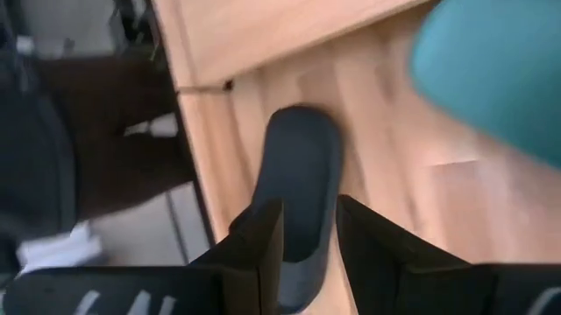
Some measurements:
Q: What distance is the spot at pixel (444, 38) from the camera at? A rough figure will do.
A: 0.18m
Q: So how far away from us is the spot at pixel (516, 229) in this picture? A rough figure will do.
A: 0.20m
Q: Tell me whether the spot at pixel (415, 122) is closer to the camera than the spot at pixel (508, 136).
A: No
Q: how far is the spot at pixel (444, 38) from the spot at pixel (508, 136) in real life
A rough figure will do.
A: 0.08m
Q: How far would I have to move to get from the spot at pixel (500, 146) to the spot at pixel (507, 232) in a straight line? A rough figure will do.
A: 0.06m
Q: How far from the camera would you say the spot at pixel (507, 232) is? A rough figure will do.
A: 0.20m
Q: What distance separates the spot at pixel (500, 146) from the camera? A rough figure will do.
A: 0.19m
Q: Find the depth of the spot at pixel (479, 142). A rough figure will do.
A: 0.20m
